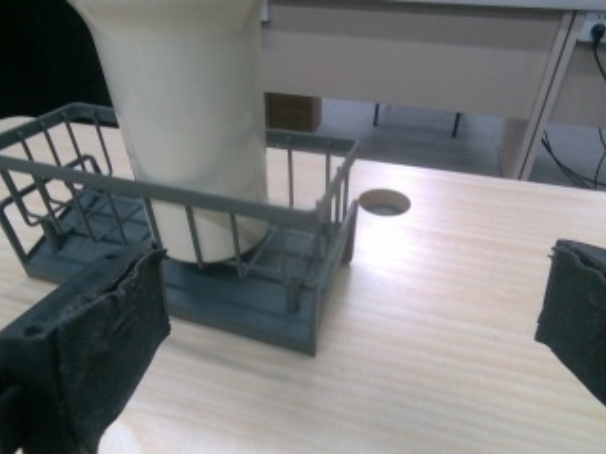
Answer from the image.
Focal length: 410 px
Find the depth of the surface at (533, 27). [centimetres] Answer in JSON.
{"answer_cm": 125.9}

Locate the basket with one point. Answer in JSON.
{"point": [292, 313]}

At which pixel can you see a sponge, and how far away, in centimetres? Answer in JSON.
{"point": null, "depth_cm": null}

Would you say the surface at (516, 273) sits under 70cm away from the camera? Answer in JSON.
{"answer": true}

